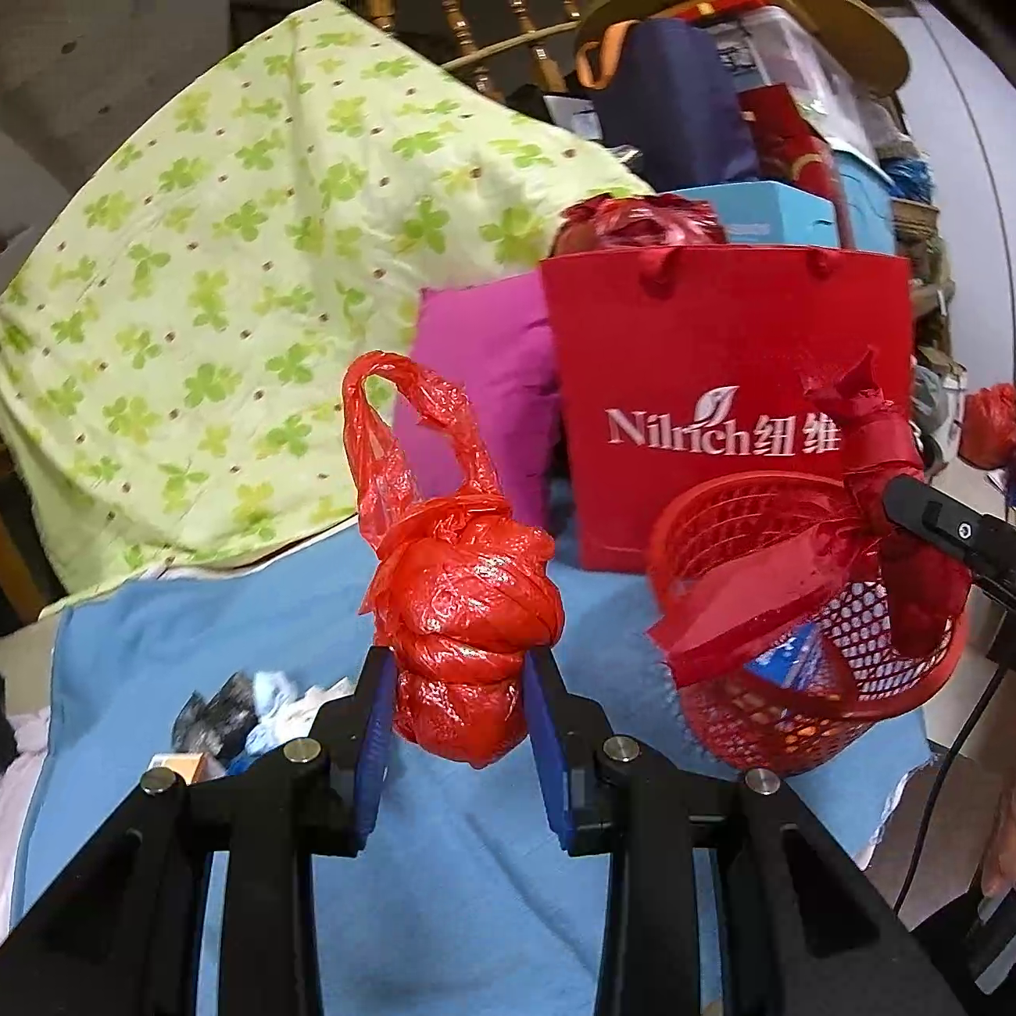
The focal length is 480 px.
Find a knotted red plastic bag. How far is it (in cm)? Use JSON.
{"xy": [463, 617], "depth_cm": 11.9}
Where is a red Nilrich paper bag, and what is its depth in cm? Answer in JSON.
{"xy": [728, 375], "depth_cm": 31.5}
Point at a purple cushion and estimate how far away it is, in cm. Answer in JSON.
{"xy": [486, 367], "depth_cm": 55.8}
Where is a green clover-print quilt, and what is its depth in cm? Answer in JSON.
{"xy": [235, 297], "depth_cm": 89.7}
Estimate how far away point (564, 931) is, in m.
0.213
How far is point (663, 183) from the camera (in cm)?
56.3
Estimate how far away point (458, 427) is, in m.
0.171
